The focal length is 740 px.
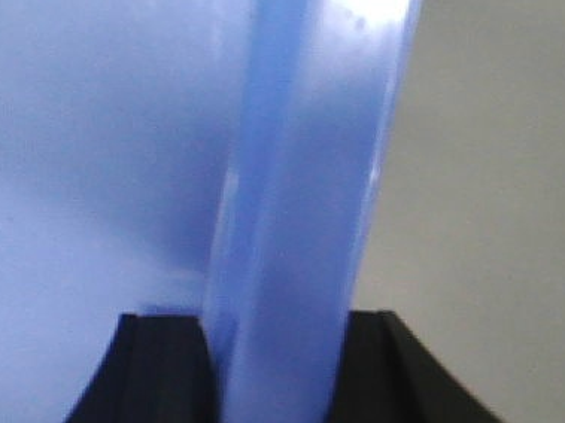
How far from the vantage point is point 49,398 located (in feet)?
0.553

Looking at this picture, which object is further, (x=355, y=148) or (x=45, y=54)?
(x=45, y=54)

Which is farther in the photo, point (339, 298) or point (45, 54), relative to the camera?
point (45, 54)

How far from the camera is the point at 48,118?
14.9 centimetres

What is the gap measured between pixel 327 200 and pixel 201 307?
0.074 m

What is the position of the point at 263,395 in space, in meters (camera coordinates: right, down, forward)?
(-0.002, 0.023, 0.092)

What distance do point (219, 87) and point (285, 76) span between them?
35 millimetres

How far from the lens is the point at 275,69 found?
129 mm

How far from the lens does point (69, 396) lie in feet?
0.554

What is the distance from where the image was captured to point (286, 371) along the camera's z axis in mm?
92

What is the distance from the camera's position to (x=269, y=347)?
92 mm

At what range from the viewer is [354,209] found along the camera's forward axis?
94mm

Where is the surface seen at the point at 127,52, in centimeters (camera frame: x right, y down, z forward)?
(-3.1, -3.2, 14.4)

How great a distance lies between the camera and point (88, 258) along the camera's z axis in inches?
6.21

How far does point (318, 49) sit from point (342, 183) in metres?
0.017

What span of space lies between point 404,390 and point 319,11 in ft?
0.155

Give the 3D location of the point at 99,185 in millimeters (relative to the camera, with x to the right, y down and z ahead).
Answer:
(-38, -5, 153)

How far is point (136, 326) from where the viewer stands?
0.105 meters

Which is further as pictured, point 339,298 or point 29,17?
point 29,17

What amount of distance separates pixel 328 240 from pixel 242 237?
5.3cm

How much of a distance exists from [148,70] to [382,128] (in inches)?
2.67
